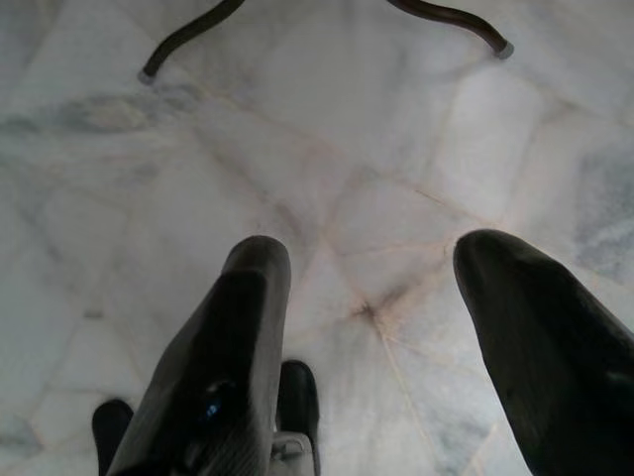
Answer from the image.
Q1. Looking at this photo, what's the depth of the point at (x=306, y=218)? [centimetres] Round it. Say it as you would aloud.
A1. Sixty-six centimetres.

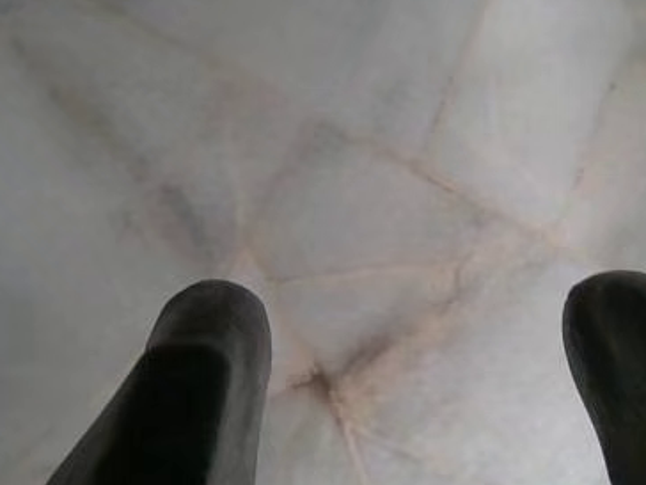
Q2. Looking at this photo, what's the depth of the point at (x=330, y=109)? [centimetres] Round it. Say it as you would aloud.
A2. Sixty-eight centimetres.

